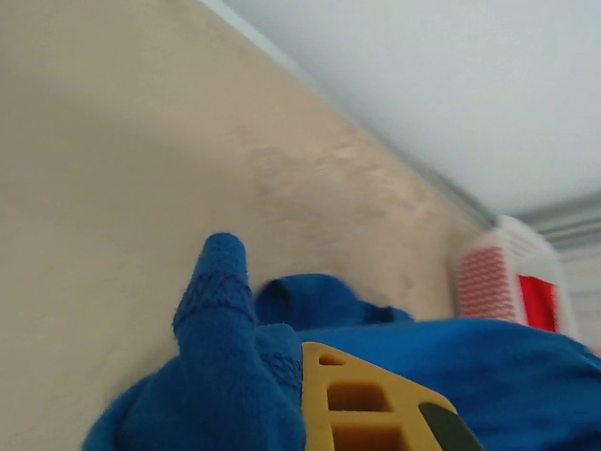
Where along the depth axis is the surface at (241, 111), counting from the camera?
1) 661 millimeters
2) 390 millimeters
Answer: 2)
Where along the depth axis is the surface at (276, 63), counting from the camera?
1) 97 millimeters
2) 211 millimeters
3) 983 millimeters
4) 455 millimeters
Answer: 4)
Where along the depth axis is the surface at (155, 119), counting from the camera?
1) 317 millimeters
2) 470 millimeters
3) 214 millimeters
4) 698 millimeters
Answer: 1)
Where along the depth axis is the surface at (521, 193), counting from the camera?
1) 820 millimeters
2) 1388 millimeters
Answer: 1)
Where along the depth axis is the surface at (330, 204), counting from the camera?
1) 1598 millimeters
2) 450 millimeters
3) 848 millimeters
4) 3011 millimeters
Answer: 2)
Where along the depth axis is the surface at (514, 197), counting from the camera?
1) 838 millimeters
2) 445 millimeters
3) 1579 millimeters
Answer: 1)
